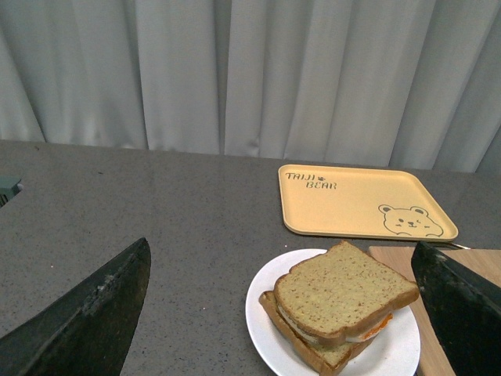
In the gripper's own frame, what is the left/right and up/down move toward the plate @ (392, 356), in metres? Right: 0.146m; down: 0.252m
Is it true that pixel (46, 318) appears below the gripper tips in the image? Yes
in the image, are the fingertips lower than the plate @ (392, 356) No
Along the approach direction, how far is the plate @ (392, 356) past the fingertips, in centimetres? 12.4cm
